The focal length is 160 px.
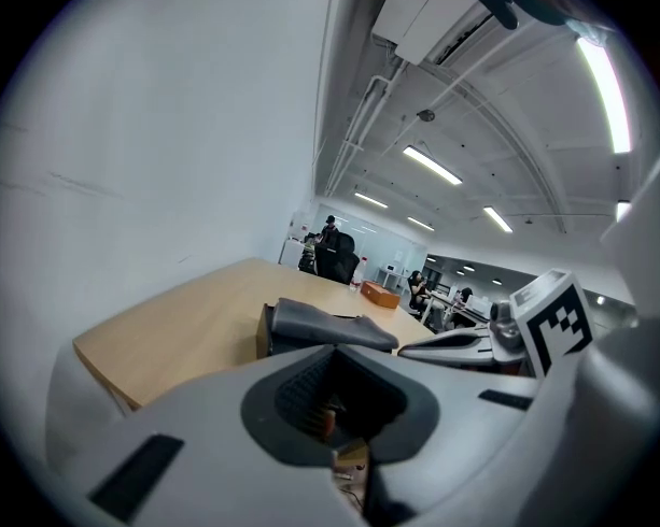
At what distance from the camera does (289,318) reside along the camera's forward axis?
0.264m

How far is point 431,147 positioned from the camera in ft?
8.375

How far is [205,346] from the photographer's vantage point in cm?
22.8

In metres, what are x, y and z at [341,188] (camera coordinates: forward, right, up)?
(4.822, 0.366, 2.346)

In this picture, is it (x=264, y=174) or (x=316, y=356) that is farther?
(x=264, y=174)

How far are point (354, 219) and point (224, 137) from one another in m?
4.738

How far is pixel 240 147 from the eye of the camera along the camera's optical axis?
457 millimetres

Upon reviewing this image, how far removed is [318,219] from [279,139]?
4.150 metres

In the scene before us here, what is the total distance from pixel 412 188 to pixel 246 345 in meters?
5.314

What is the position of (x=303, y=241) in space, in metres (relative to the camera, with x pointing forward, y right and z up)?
(2.313, -0.388, 0.320)

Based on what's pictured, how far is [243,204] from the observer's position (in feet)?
2.195

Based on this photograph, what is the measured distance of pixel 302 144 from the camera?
1.262 meters

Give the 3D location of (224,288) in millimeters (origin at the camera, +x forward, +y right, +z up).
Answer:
(466, -339, -80)

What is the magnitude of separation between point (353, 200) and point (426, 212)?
2569mm

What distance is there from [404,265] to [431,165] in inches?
130.50

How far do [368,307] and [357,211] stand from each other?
14.837ft

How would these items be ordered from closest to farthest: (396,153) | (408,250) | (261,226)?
(261,226), (396,153), (408,250)

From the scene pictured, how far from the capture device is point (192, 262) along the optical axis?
0.416 metres

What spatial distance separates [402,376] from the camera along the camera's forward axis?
0.202 feet

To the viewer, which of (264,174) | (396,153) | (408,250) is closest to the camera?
(264,174)

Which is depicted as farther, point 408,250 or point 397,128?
point 408,250

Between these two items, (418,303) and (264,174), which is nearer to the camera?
(264,174)

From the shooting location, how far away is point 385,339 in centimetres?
30.4
